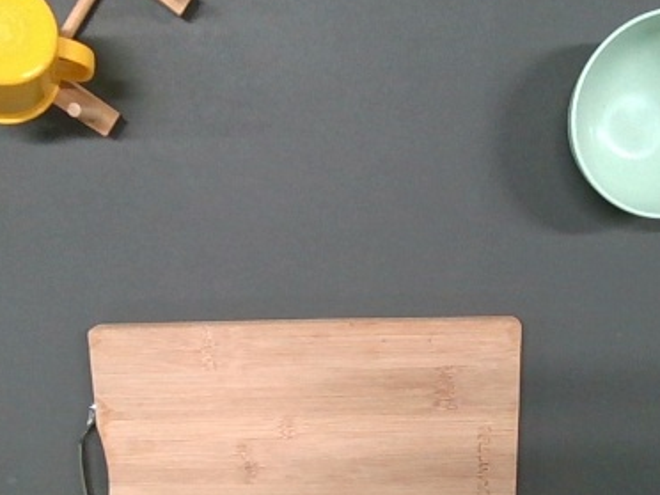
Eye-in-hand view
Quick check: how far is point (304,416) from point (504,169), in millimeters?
241 mm
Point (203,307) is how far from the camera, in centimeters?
53.1 cm
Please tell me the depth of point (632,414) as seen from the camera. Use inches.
21.0 in
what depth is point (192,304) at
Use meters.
0.531 m
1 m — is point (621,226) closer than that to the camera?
yes
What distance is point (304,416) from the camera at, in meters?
0.526 m
